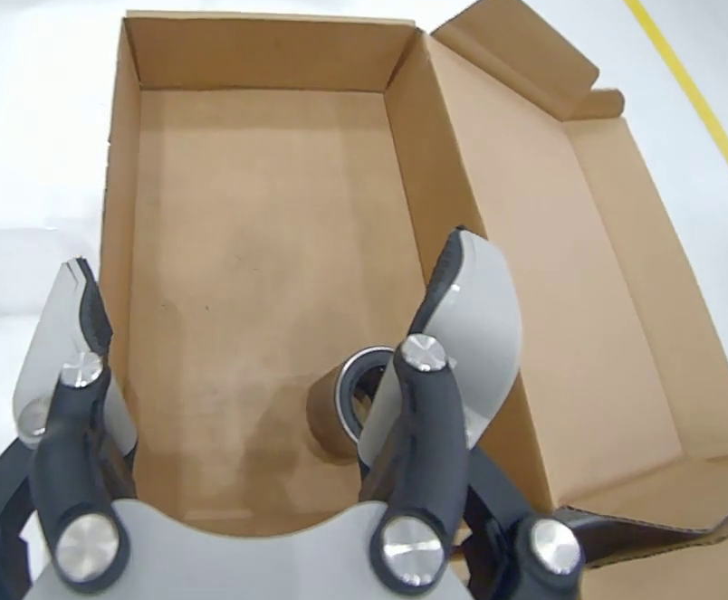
Subtracting the depth of point (254, 522) from that of point (685, 571) gives 0.039m.
distance from point (123, 118) to point (361, 119) is roughly 0.187m
Checking point (686, 241) against point (273, 323), the farther from the camera turns out to be point (686, 241).
Between point (273, 323) and point (686, 241), the distance is 1.454m.
Point (123, 118) lies at roughly 0.245m from the camera.
The real-world distance between point (0, 245) and point (685, 571) is approximately 0.408m.
